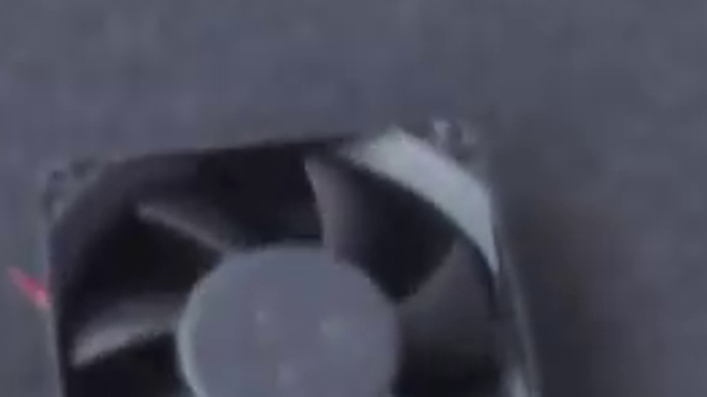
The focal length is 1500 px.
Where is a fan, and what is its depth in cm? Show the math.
Position in the image: (295, 374)
Edges: (60, 380), (518, 327)
Apparent size = sqrt((518 - 60)**2 + (380 - 327)**2) = 461 px
True size ~ 9.2 cm
Distance = focal length * true size / apparent size = 1500 * 9.2 / 461 = 29.9 cm
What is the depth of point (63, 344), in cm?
29.2
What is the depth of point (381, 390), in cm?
28.8
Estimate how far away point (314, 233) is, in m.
0.30
